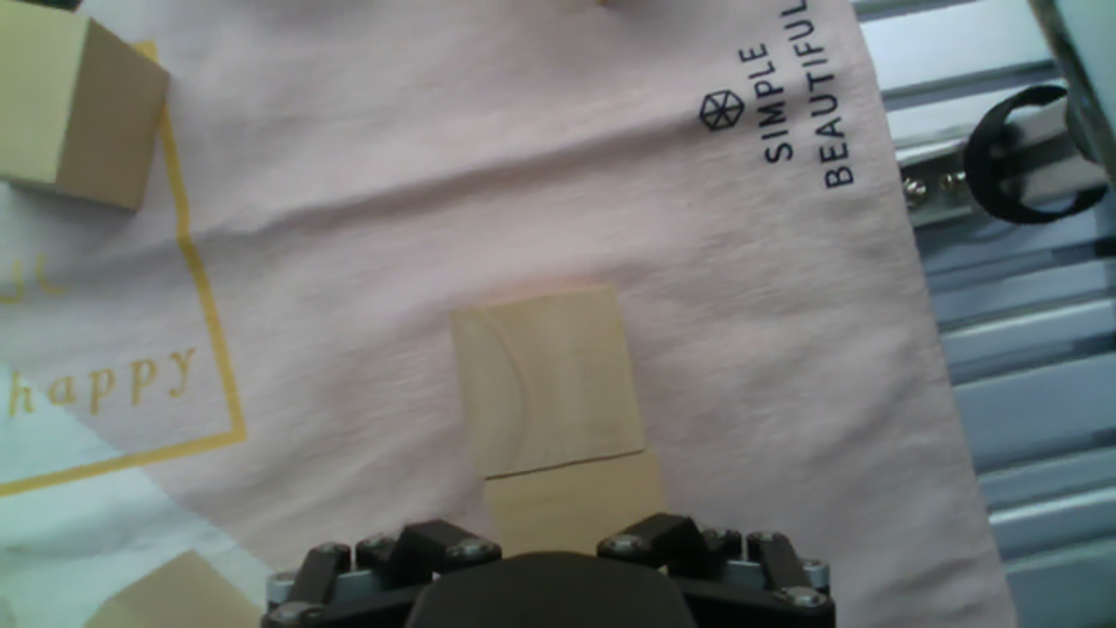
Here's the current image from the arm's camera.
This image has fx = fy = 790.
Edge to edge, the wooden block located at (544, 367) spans 5.9 cm.
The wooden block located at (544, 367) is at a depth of 27.3 cm.
